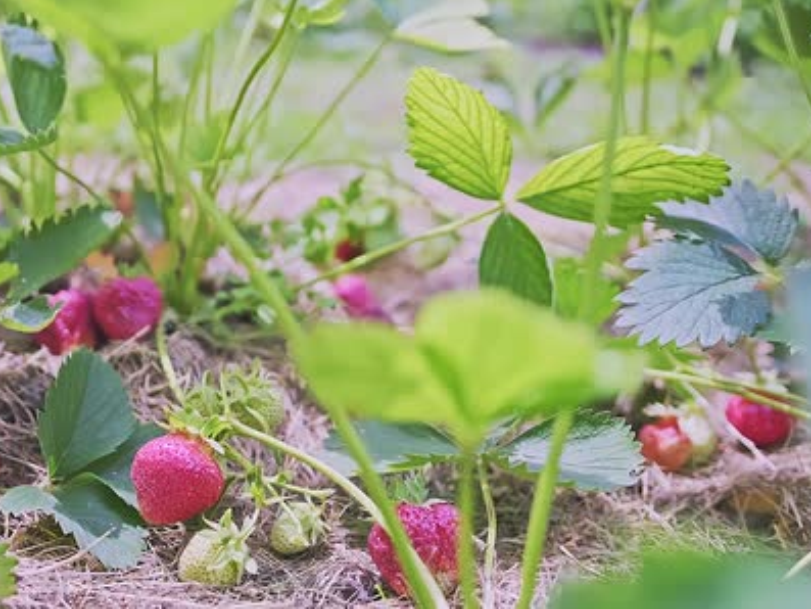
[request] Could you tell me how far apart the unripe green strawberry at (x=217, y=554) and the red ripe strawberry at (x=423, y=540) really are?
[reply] 67 mm
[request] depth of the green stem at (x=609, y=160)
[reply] 451 mm
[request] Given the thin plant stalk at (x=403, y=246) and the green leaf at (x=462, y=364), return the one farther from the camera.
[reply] the thin plant stalk
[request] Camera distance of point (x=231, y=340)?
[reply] 690 mm
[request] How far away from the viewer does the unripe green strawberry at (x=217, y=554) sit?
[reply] 555 mm
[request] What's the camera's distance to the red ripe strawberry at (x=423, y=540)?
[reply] 547 mm
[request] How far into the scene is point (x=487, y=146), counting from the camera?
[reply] 571 mm
